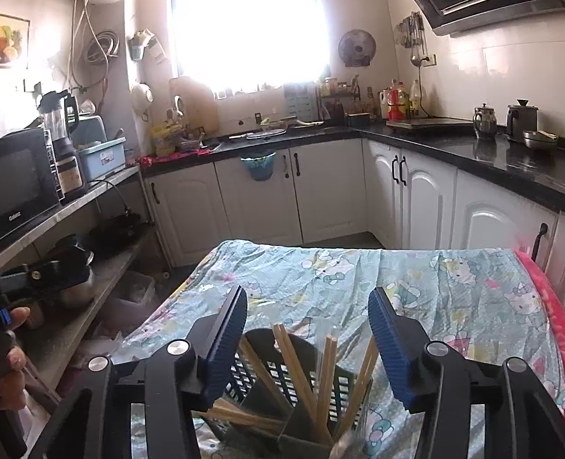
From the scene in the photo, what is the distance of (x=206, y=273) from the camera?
2.179 ft

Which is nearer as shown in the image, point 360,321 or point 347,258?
point 360,321

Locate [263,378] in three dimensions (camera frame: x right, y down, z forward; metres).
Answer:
(-0.022, 0.151, 0.260)

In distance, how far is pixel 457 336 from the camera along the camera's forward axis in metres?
0.350

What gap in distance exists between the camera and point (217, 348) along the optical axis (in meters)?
0.082

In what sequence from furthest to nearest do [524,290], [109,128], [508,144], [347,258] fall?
[109,128], [508,144], [347,258], [524,290]

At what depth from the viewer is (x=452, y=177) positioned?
0.764 meters

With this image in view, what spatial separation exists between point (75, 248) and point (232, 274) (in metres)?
0.683

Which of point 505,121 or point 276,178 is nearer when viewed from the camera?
point 505,121

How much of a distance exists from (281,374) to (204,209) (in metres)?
1.410

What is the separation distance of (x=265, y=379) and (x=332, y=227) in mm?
1488

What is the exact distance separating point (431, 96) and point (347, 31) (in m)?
0.803

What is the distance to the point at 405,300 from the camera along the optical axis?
1.470 feet

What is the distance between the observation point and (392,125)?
1213 millimetres

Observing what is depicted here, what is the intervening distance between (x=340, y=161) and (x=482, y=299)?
125.1 centimetres

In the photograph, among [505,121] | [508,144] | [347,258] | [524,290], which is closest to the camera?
[524,290]

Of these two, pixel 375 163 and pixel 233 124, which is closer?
pixel 375 163

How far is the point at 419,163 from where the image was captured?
0.957 m

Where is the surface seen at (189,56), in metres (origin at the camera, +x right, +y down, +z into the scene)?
(-0.723, -1.278, 1.754)

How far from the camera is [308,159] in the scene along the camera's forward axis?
1.516 m

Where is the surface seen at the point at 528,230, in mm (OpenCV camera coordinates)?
(565, 6, 472)

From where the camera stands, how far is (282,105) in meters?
1.898

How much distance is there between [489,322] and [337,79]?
75.69 inches
